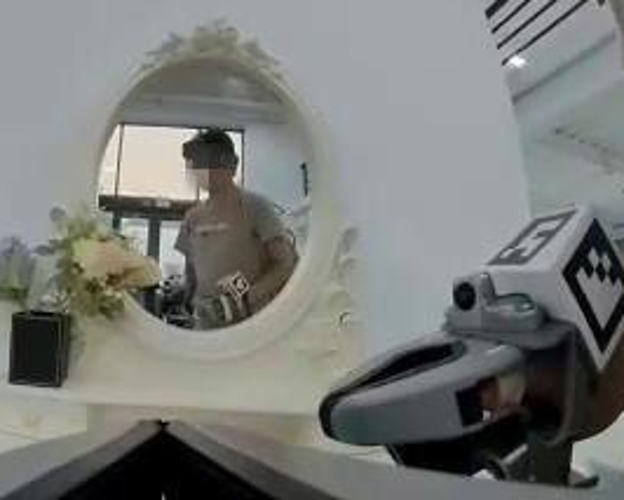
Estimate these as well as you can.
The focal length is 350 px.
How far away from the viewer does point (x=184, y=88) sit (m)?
0.741 m

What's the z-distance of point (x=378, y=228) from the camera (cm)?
86.0 cm

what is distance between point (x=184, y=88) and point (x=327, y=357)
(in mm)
673 mm

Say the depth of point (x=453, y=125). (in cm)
100.7 cm

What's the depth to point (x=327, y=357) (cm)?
73.4 cm

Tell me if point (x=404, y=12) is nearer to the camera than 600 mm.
no

